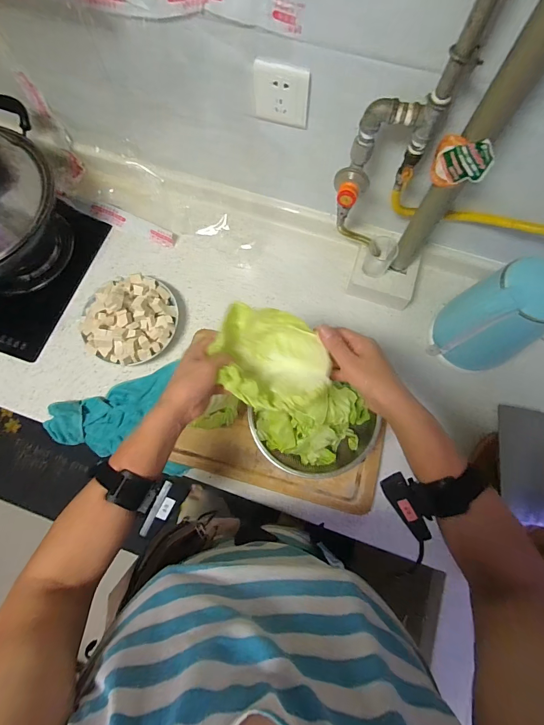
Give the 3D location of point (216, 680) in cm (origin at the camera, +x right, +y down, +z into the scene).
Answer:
(-3.8, 22.0, 24.0)

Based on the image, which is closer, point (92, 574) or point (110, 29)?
point (92, 574)

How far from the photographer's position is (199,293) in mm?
747

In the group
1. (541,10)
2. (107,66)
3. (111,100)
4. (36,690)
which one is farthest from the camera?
(111,100)

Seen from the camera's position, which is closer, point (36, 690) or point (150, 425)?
point (36, 690)

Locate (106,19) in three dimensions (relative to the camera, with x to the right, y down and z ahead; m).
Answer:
(-0.250, -0.519, 0.525)

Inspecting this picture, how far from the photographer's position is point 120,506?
377mm

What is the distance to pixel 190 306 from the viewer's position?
736 mm

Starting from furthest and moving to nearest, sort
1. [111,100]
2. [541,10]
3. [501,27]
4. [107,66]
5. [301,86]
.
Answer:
[111,100]
[107,66]
[301,86]
[501,27]
[541,10]

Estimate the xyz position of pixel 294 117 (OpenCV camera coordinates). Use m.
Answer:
(0.036, -0.398, 0.562)

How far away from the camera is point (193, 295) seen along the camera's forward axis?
744 mm

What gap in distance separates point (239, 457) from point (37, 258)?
0.616m

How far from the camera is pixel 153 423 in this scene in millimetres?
395

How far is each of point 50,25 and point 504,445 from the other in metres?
1.047

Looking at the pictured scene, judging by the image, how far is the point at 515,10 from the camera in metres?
0.363

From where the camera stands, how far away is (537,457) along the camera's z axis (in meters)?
0.598

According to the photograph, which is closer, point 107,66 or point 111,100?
point 107,66

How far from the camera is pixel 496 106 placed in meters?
0.390

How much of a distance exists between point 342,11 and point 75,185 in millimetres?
671

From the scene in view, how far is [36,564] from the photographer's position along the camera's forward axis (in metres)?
0.335

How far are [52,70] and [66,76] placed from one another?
0.028 meters

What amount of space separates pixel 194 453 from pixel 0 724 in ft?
1.371

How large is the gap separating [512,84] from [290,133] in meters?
0.360
